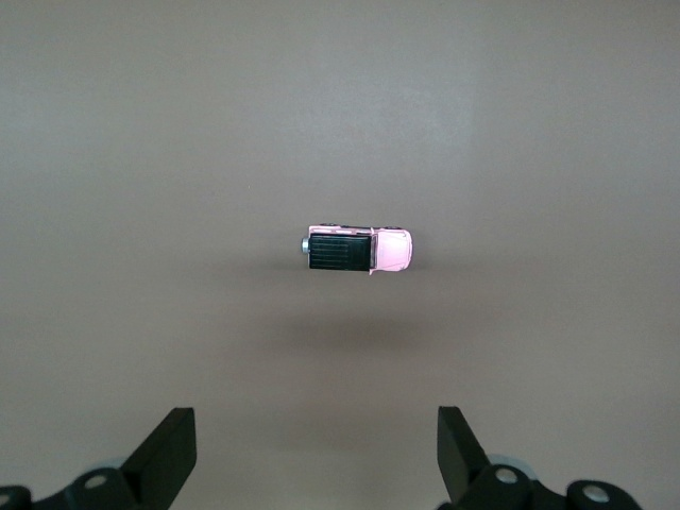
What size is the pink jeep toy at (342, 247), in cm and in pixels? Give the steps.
True size ≈ 13.2 cm
Endpoints: (301, 245), (412, 252)
Apparent size = √((412 − 301)² + (252 − 245)²) = 111 px
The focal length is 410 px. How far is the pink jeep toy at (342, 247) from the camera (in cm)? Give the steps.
Depth = focal length × true size / apparent size = 410 × 13.2 / 111 = 48.8 cm
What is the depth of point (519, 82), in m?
0.478
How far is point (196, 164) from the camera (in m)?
0.514
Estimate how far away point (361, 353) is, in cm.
54.9
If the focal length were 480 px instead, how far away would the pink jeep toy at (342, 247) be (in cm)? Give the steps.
Depth = focal length × true size / apparent size = 480 × 13.2 / 111 = 57.1 cm
